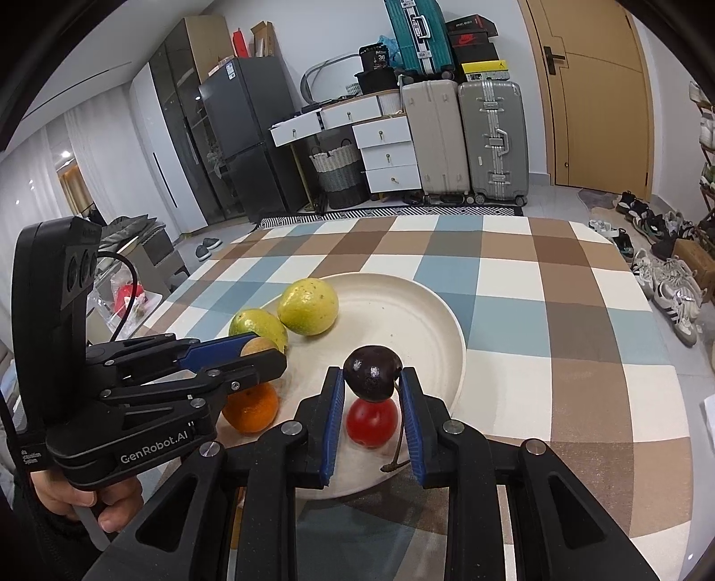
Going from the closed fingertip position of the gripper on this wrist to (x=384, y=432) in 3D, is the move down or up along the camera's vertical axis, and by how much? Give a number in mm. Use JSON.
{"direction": "down", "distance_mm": 30}

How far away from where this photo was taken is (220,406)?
117 millimetres

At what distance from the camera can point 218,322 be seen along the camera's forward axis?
0.990 ft

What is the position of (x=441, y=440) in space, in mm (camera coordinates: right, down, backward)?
(20, 38, -72)

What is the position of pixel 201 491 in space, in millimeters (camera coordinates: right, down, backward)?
(-41, 43, -46)

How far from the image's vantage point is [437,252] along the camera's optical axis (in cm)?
30.4

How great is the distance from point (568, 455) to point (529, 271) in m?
0.185

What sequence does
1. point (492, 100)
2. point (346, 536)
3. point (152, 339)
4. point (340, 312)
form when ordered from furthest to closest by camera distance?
1. point (492, 100)
2. point (340, 312)
3. point (152, 339)
4. point (346, 536)

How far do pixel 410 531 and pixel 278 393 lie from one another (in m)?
0.138

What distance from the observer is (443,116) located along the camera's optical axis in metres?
1.155

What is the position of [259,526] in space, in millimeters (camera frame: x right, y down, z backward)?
(-23, 44, -40)

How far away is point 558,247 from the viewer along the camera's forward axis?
0.260m

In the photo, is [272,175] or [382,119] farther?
[272,175]

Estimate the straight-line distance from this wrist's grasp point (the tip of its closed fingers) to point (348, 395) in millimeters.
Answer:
62

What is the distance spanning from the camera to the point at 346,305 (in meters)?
0.254

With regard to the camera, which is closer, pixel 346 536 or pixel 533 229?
pixel 346 536

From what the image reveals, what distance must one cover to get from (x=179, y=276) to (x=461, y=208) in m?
1.903

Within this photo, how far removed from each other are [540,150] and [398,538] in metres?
2.085

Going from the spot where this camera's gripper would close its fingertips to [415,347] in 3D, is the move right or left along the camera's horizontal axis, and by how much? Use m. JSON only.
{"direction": "right", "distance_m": 0.031}

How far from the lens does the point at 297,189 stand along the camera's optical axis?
192.7cm

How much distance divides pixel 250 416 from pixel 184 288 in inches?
15.31

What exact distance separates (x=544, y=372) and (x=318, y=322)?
175 millimetres

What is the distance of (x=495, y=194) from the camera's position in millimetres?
1320

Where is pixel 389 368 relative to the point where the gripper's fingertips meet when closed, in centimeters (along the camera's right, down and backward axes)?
(0.7, -1.1, 1.2)

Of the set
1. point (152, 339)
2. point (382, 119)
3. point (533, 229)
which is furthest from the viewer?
point (382, 119)

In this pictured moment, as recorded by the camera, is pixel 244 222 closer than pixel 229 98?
No

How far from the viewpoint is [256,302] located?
312mm
